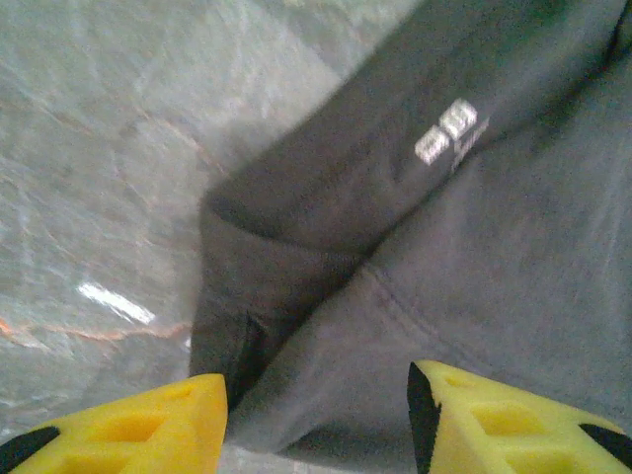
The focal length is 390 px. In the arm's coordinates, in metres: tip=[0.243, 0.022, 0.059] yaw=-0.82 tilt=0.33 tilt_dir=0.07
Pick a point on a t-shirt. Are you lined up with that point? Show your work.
T-shirt: pixel (441, 216)
Spot straight below the gripper: (289, 309)
Error right in the image: about 0.056 m
Error up in the image: about 0.032 m
Image right, in the arm's axes = (cos(yaw), sin(yaw)) = (cos(-0.82), sin(-0.82)) = (0.682, -0.731)
Image up, in the arm's axes = (-sin(yaw), cos(yaw)) = (0.731, 0.682)
Move = error right * image right + error up * image up = 0.056 * (0.682, -0.731) + 0.032 * (0.731, 0.682) = (0.062, -0.019) m
Goal = tip + move = (0.243, 0.022) + (0.062, -0.019) = (0.305, 0.003) m
Distance to move = sqrt(0.062^2 + (-0.019)^2) = 0.065 m
Lined up (within 0.02 m)? 0.065 >= 0.02, so no
